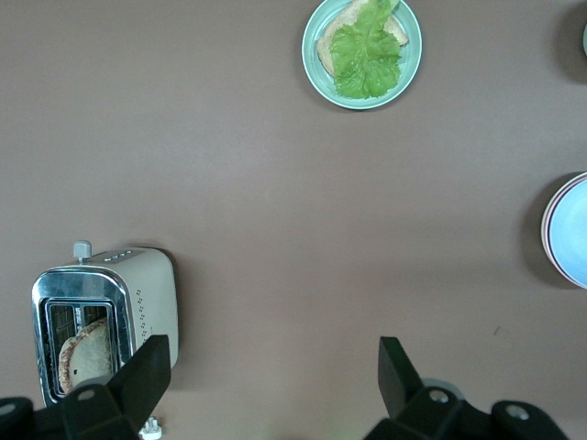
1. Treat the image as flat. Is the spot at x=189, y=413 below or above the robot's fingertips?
In the image, the spot at x=189, y=413 is below the robot's fingertips.
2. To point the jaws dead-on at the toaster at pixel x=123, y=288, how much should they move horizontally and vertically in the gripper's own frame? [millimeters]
It's 241 mm left and 62 mm down in the gripper's frame.
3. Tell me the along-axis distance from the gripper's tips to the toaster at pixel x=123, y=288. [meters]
I'd say 0.344 m.
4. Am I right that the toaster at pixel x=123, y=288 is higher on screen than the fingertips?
Yes.
